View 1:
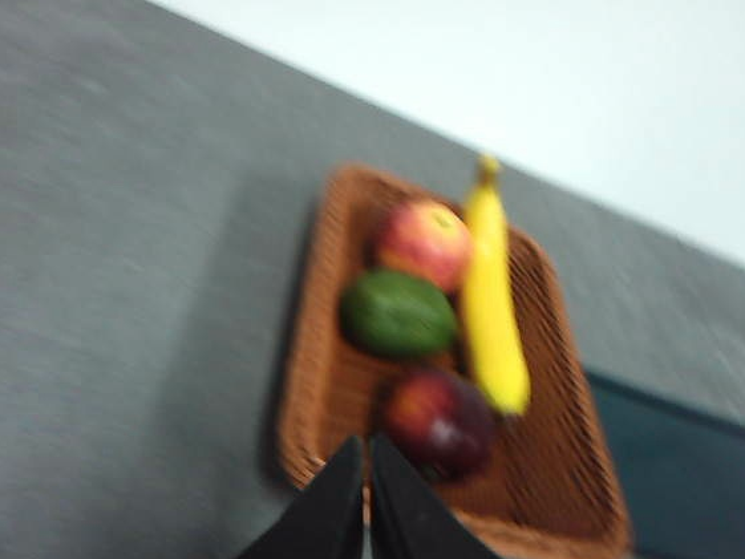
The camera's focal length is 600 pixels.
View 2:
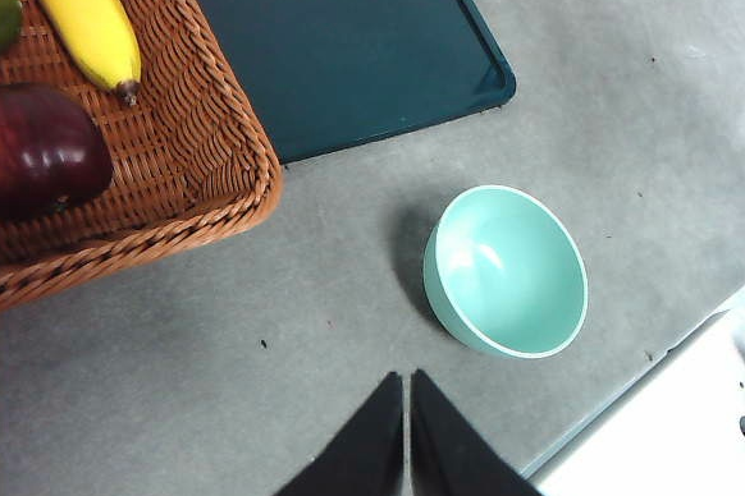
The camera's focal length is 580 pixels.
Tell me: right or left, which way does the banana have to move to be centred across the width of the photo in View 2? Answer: Right
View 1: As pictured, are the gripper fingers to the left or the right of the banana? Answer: Left
